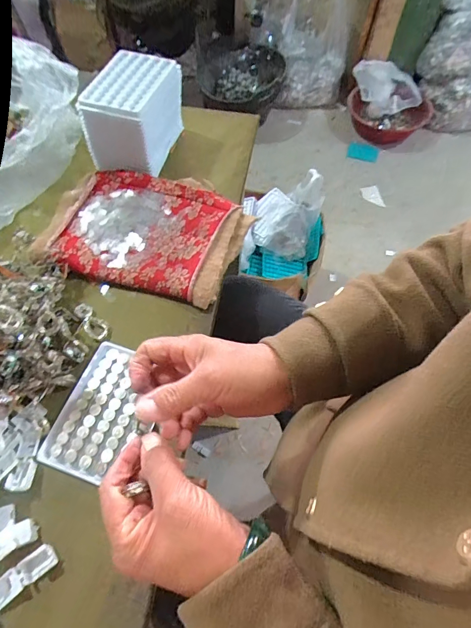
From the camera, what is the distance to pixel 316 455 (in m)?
0.28

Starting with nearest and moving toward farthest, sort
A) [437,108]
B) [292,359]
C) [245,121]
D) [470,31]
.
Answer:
[292,359] → [245,121] → [470,31] → [437,108]

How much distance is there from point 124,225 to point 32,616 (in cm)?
39.4

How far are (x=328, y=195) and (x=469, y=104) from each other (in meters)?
0.71

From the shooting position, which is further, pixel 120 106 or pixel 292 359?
pixel 120 106

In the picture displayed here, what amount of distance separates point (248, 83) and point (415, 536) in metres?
1.87

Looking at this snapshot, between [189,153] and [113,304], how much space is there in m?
0.27

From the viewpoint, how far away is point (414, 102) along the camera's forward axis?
60.96 inches

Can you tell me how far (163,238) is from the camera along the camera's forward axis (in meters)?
0.46

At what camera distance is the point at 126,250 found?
0.45 m

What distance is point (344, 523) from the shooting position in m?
0.20

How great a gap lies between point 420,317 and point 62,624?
37.8cm

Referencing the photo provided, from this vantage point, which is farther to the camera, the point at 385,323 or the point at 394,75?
the point at 394,75

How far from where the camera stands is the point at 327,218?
140.8cm

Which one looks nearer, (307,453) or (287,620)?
(287,620)

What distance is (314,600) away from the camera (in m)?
0.22

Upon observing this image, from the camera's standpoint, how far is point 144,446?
26.5 cm

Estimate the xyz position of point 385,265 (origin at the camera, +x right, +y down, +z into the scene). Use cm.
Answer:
(55.8, -18.1, 135.8)

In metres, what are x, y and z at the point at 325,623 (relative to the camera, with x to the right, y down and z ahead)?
(0.052, 0.180, 0.212)

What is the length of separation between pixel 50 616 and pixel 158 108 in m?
0.55

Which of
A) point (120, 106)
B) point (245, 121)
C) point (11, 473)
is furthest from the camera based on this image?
point (245, 121)

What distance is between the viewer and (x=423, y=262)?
31.3cm

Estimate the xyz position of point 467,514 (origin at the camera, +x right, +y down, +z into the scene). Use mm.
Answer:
(110, 95, 173)
